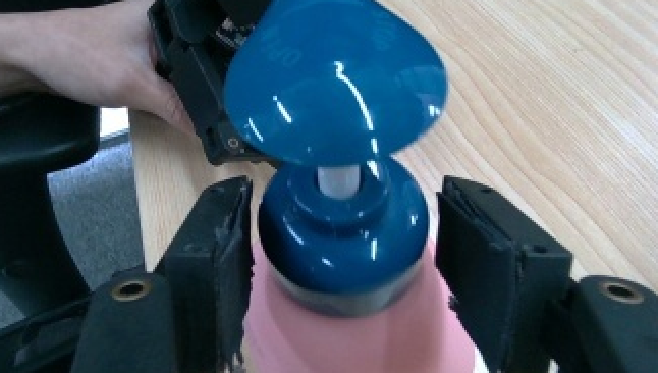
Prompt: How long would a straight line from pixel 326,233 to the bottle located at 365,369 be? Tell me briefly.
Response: Approximately 3.4 centimeters.

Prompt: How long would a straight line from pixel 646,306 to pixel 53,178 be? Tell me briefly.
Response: Approximately 135.2 centimeters.

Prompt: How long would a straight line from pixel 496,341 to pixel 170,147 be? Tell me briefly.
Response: Approximately 25.0 centimeters.

